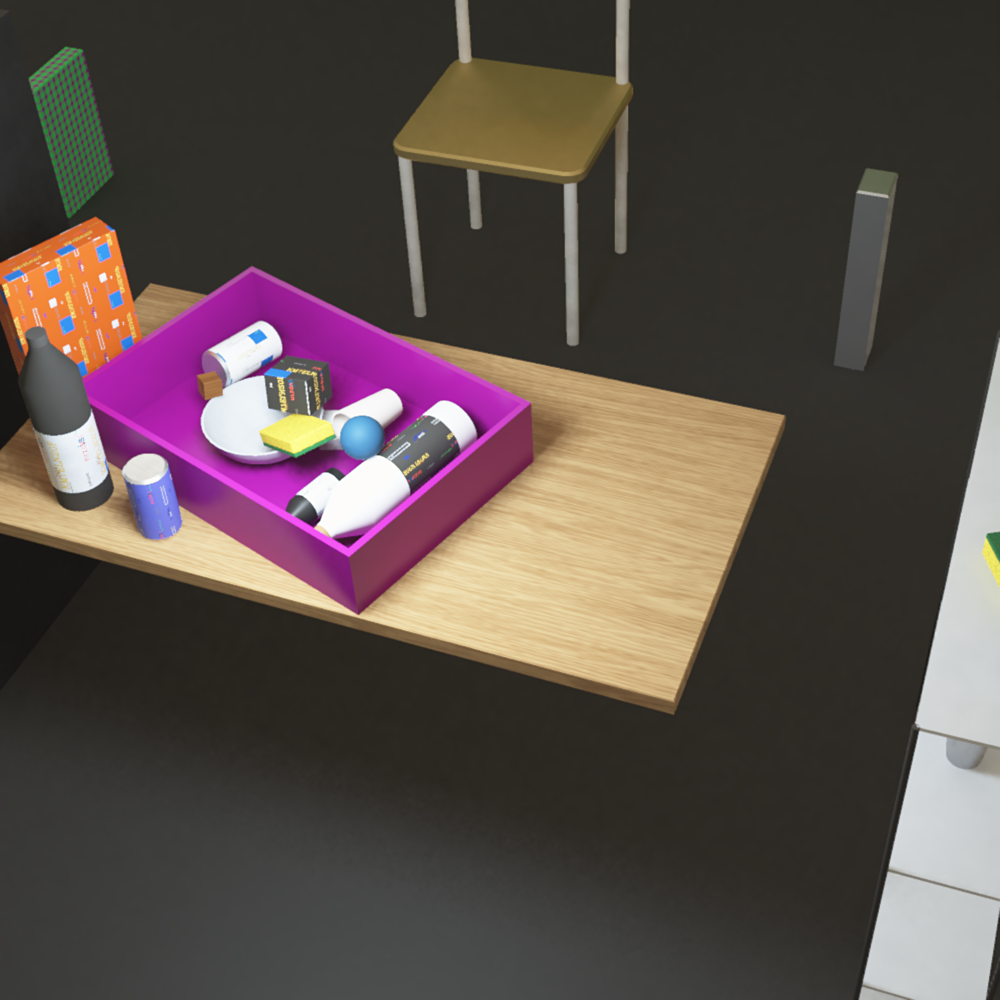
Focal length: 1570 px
Operator: How far away does the point at x=565, y=356 sit from the point where this was shot?
Robot: 3.59m
Operator: Compute the depth of the bottle at x=397, y=471 in camera coordinates.
Robot: 2.32m
Operator: How far does the can at x=243, y=353 lie from the point of view of this shot?
Robot: 2.51m
Operator: i need the depth for the box at x=298, y=385
Robot: 2.39m
Operator: in the picture how much farther away the point at x=518, y=763 is than the point at x=471, y=509
Robot: 0.42m
Operator: So which is further, the point at x=902, y=88 or the point at x=463, y=477?
Robot: the point at x=902, y=88
Operator: Distance between the point at x=471, y=509 and the box at x=298, y=385 please
Robot: 0.32m
Operator: Compute the depth of the point at x=393, y=605 in camera coordinates.
Robot: 2.24m
